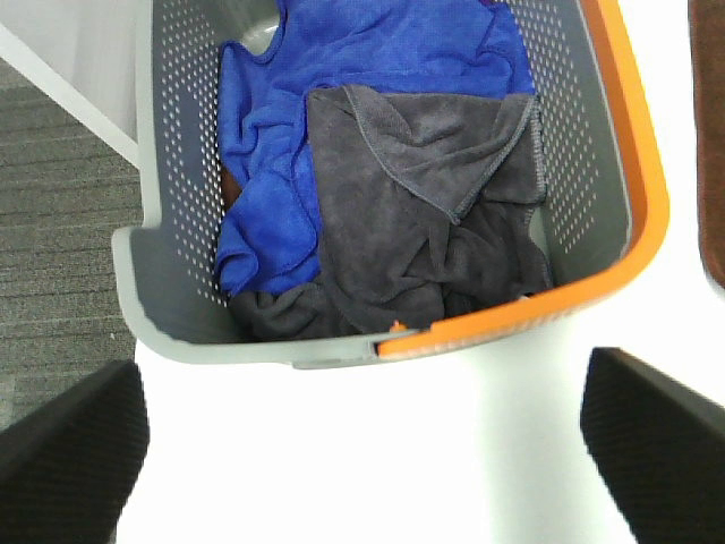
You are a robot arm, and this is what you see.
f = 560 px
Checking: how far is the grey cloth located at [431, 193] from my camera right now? About 40.6cm.
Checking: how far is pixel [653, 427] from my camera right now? About 9.7cm.
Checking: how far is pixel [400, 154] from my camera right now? About 42.0cm.
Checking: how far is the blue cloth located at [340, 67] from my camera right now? About 45.1cm.
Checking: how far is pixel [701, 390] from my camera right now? About 39.8cm.
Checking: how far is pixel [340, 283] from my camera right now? About 38.3cm.
